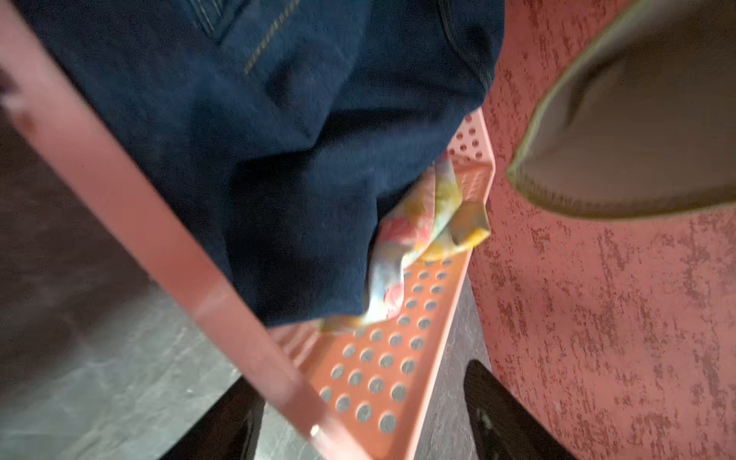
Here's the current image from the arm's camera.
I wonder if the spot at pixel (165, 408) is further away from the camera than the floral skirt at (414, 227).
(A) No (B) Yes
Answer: A
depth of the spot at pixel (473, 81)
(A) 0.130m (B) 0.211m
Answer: B
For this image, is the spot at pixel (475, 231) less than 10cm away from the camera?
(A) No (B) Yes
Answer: A
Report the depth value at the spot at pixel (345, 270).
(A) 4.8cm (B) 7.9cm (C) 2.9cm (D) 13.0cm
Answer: D
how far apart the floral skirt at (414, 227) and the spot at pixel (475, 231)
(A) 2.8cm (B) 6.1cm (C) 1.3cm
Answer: B
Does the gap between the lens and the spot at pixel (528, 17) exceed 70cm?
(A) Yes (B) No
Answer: B
